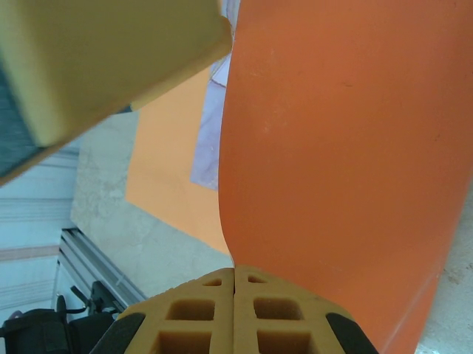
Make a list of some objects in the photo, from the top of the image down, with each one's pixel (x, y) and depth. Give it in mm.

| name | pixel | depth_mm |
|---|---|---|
| yellow sponge | [69, 66] | 41 |
| light orange paper sheet | [159, 183] | 394 |

